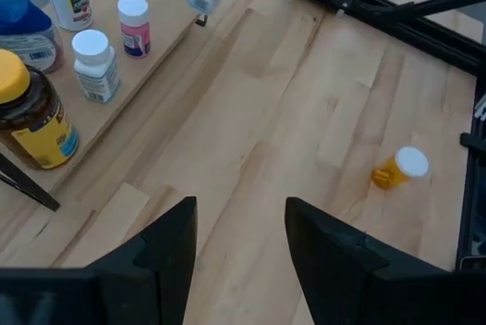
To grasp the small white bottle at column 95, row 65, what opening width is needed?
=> ~4.8 cm
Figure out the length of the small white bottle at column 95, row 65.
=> ~8.7 cm
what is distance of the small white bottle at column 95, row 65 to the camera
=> ~34.3 cm
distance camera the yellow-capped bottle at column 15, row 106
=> ~25.9 cm
